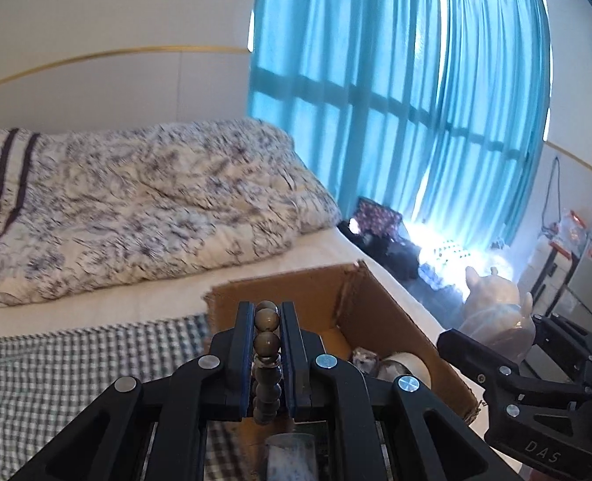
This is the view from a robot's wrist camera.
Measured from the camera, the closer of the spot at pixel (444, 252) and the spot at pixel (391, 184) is the spot at pixel (444, 252).
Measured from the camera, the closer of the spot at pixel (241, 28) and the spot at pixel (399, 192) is the spot at pixel (241, 28).
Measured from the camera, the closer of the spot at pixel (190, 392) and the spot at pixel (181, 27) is the spot at pixel (190, 392).
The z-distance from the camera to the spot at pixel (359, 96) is 1.54 meters.
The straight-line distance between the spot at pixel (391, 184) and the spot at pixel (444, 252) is 0.71 meters.
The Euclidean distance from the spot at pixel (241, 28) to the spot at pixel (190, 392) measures 1.40 meters.
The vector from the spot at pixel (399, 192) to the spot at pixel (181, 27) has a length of 1.93 meters.
